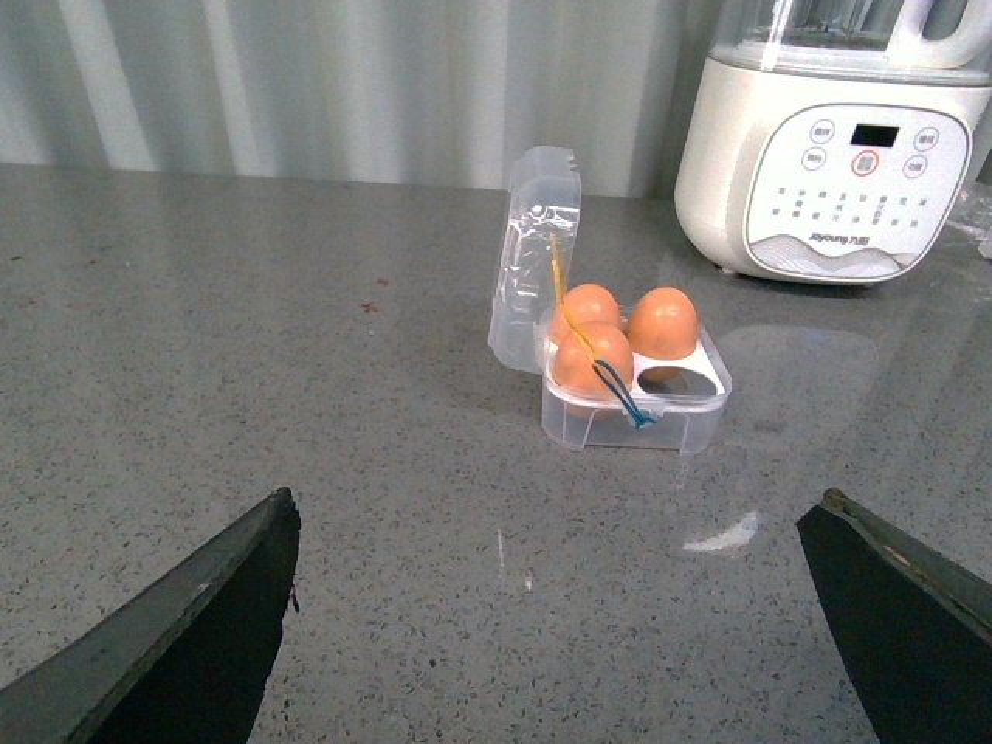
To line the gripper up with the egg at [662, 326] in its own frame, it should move 8.6 centimeters to the right and 7.8 centimeters down.
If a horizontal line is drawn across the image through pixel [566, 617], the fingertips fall above it.
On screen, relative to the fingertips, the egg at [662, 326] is higher.
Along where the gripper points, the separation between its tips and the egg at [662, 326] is 24.0 centimeters.
